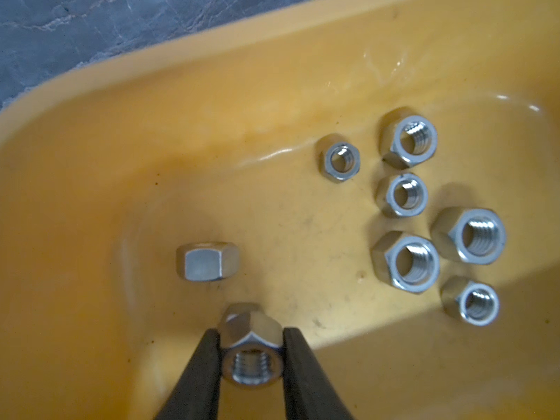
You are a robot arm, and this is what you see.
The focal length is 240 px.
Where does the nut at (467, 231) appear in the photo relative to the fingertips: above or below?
above
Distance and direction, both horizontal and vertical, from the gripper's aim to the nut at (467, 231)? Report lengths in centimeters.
right: 10.4 centimeters / up: 2.8 centimeters
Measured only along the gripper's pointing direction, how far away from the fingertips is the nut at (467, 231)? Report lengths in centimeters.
approximately 3.2 centimeters
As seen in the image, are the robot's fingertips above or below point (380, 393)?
above
